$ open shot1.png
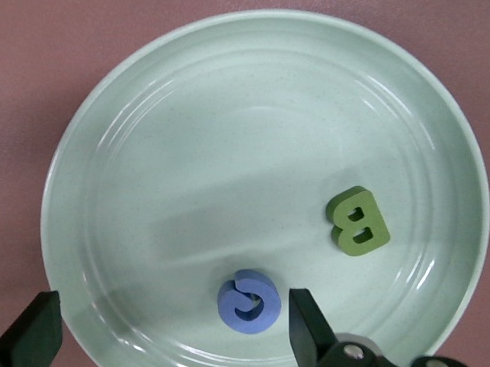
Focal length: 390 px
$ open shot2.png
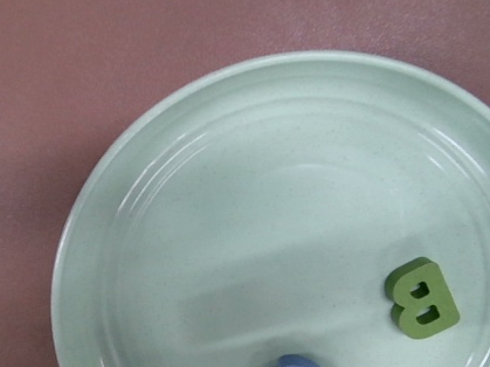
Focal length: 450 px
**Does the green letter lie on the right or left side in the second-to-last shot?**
Right.

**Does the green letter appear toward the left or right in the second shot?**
Right.

